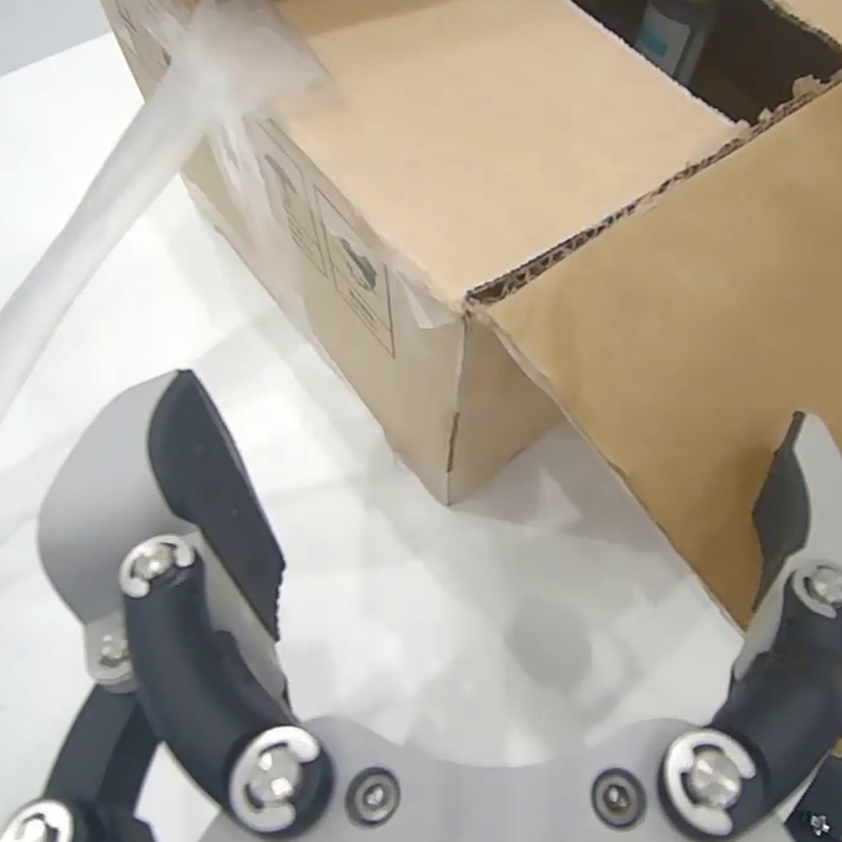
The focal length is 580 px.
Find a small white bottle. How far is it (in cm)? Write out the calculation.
Location: (681, 12)
Opposite edges: (649, 1), (711, 28)
Apparent size = sqrt((711 - 649)^2 + (28 - 1)^2) = 68 px
True size ≈ 3.6 cm
Distance from the camera = focal length * true size / apparent size = 580 * 3.6 / 68 = 30.7 cm
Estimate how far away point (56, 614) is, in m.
0.235
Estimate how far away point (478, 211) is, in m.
0.143
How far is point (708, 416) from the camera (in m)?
0.129
